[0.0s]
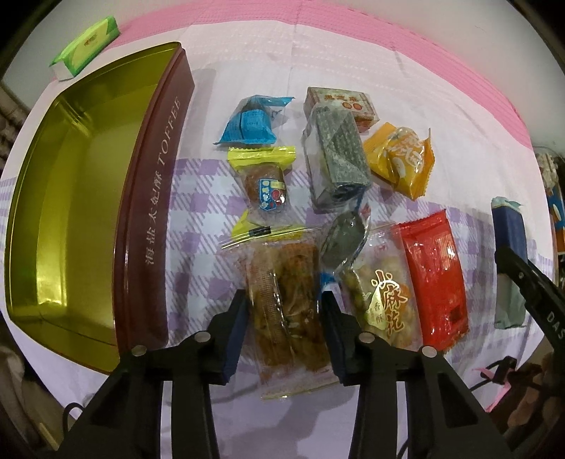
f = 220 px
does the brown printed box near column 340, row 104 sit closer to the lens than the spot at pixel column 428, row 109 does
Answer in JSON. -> {"answer": true}
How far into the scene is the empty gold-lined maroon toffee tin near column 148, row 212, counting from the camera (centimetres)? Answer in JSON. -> {"answer_cm": 10.3}
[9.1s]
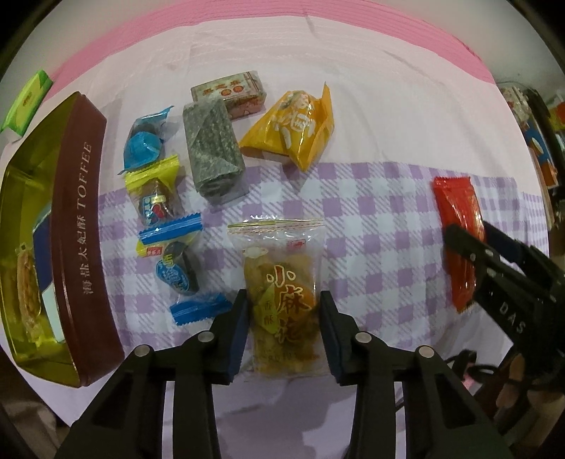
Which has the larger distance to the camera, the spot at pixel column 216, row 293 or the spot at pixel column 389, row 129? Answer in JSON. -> {"answer": "spot at pixel column 389, row 129"}
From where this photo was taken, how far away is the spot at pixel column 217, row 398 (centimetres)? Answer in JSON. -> {"answer_cm": 11.5}
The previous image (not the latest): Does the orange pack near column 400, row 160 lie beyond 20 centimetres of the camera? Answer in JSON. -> {"answer": false}
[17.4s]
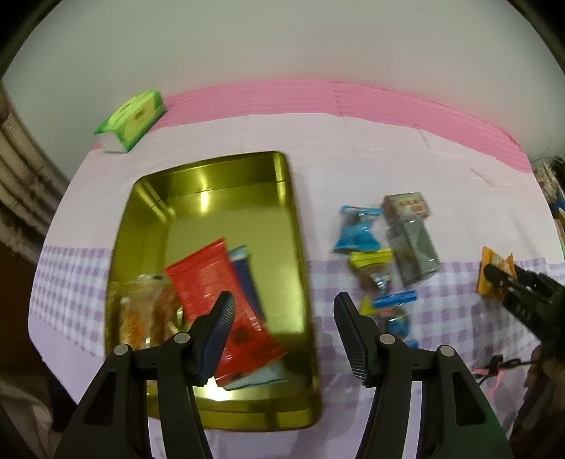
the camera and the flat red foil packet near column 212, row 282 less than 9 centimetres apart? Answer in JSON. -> {"answer": false}
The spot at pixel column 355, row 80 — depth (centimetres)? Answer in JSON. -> {"answer_cm": 34.9}
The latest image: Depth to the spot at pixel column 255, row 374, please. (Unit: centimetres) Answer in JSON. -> {"answer_cm": 14.2}
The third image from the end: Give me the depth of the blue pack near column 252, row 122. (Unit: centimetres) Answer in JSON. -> {"answer_cm": 12.0}
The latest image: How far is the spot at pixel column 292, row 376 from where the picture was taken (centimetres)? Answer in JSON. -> {"answer_cm": 15.5}
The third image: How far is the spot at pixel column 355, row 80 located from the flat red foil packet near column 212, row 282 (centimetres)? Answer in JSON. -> {"answer_cm": 46.3}
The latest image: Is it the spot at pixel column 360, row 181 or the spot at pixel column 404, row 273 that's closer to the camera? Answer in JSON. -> {"answer": "spot at pixel column 404, row 273"}
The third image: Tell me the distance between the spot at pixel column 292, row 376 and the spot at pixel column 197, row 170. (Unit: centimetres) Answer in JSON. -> {"answer_cm": 21.7}
